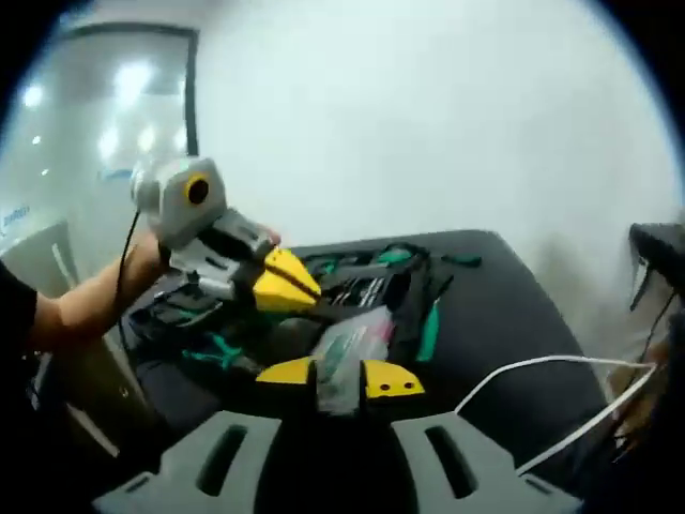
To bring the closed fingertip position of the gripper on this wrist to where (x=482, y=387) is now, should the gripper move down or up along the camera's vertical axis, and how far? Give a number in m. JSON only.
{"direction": "down", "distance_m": 0.052}

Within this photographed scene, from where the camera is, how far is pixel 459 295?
28.3 centimetres

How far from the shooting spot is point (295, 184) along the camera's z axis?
0.78 meters

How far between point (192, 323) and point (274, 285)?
22.5 cm

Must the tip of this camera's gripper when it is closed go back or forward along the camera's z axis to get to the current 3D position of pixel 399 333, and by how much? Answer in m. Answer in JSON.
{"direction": "forward", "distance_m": 0.068}

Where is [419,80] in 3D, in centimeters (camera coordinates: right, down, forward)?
(23.0, -51.5, 48.1)

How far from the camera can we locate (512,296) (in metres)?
0.24

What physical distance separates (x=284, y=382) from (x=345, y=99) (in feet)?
2.48

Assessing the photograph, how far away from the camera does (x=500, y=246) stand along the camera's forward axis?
412 mm

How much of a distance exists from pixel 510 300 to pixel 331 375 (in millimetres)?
248

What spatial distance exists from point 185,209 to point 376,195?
1.952 feet

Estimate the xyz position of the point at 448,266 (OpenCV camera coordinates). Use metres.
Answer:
(0.200, 0.015, 0.383)

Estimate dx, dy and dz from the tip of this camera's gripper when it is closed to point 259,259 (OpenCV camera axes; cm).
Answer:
(-8.0, -5.4, 5.9)

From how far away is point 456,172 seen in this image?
0.55 meters

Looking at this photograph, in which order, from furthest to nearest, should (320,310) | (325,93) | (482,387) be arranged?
(325,93) → (320,310) → (482,387)

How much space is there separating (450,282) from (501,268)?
0.11m

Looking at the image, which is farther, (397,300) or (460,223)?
(460,223)

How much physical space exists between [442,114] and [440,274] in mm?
472

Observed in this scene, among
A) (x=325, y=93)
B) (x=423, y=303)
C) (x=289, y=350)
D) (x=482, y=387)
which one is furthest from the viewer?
(x=325, y=93)

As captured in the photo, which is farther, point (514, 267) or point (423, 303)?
point (514, 267)

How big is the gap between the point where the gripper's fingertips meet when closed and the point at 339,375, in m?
0.04

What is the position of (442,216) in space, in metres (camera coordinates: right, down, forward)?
(0.301, -0.120, 0.610)

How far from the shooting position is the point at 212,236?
0.622 ft

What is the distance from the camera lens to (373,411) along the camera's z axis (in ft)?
0.22

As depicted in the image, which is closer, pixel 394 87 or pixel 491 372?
pixel 491 372

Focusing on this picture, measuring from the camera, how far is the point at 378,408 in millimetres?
70

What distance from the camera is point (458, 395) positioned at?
0.14 meters
